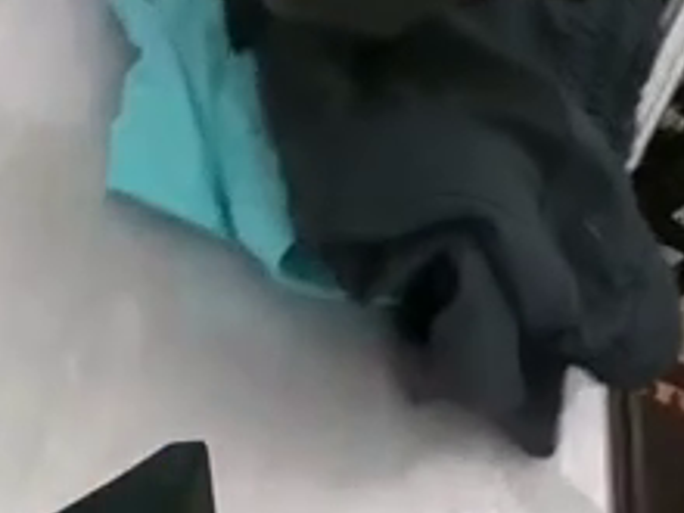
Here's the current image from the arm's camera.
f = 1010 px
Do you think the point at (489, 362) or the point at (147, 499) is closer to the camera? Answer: the point at (147, 499)
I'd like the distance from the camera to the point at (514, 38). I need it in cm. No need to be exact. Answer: 39 cm
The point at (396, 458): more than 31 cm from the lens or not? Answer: yes
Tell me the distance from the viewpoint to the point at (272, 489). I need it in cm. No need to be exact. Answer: 38 cm
